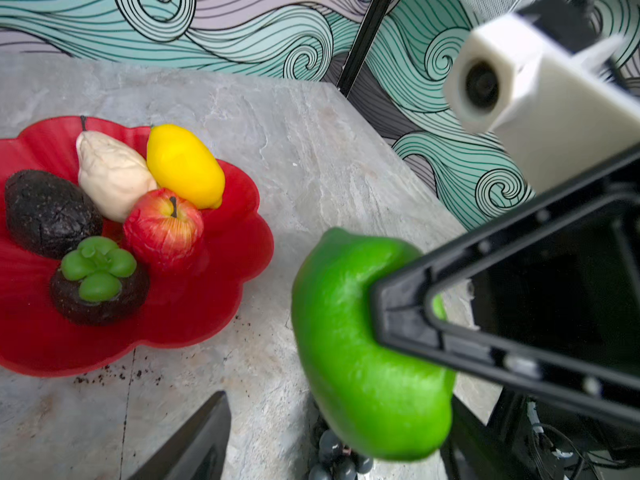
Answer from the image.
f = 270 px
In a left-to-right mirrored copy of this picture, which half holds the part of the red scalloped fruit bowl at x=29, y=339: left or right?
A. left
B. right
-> B. right
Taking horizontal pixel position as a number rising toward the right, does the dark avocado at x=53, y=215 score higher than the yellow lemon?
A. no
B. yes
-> A. no
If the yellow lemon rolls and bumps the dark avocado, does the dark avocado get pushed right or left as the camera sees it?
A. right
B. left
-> B. left
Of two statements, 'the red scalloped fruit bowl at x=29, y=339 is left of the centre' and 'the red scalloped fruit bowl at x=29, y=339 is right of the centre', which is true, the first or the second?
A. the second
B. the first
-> B. the first
